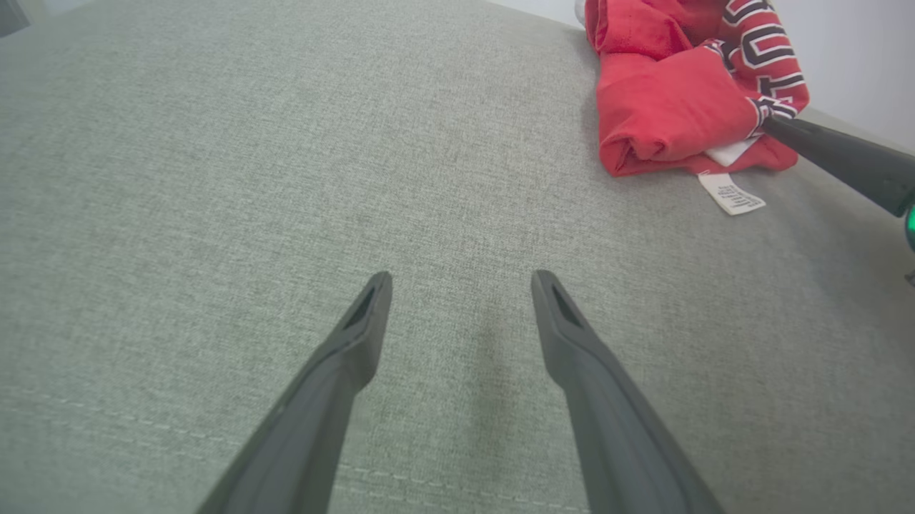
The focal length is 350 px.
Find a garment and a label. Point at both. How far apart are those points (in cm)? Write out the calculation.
Garment: at (700, 68), depth ≈ 18.9 cm
Label: at (738, 202), depth ≈ 19.8 cm
Offset in the image plane ≈ 8.0 cm
Depth offset = 19.8 - 18.9 = 0.9 cm
Distance = sqrt(offset in the image plane^2 + depth offset^2) = sqrt(8.0^2 + 0.9^2) = 8.1 cm
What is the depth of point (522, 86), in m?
0.225
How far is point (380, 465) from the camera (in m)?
0.115
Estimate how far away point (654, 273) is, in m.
0.164
